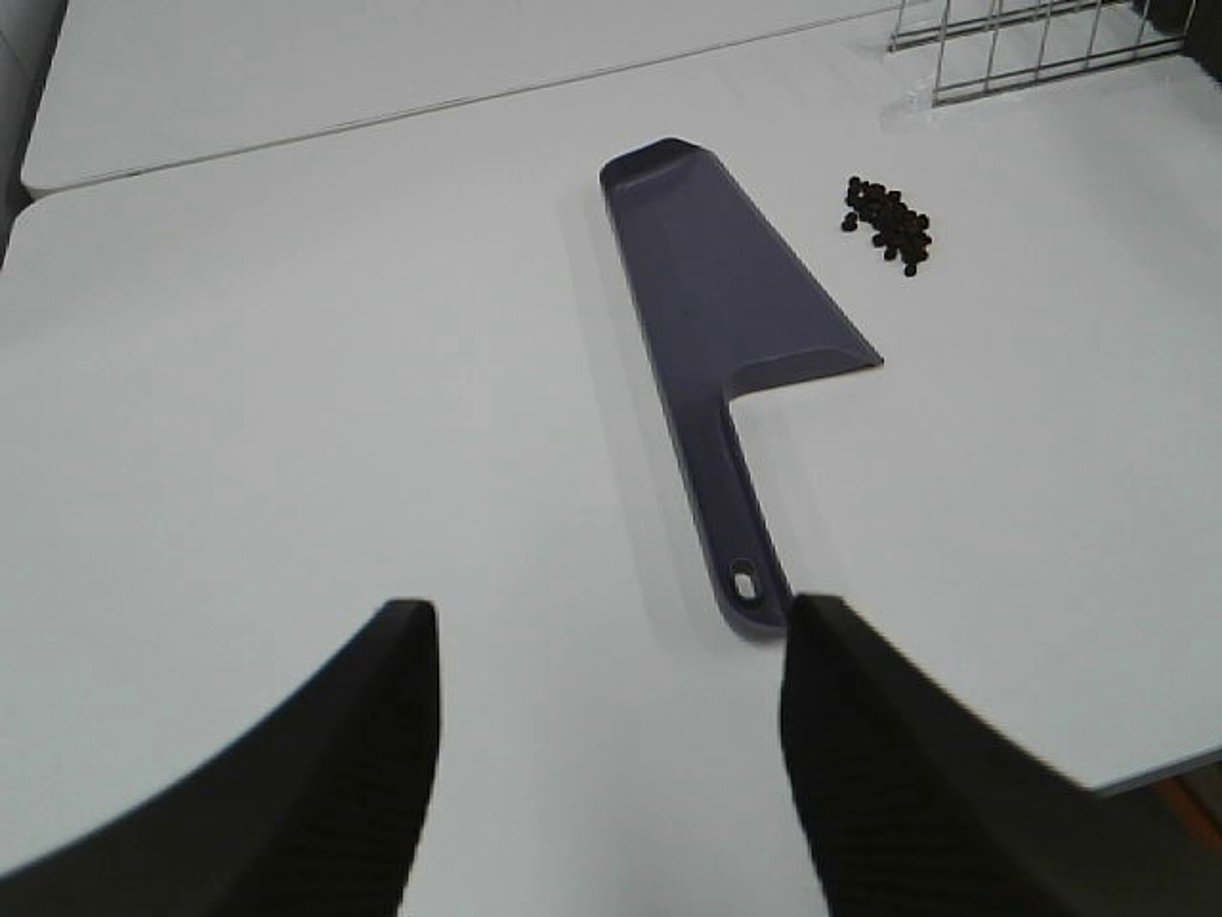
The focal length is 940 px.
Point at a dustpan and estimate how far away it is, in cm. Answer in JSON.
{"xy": [718, 306], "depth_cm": 53.1}
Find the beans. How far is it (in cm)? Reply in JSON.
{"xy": [888, 222], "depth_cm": 56.5}
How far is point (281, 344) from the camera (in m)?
0.55
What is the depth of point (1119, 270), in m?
0.52
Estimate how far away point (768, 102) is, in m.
0.67
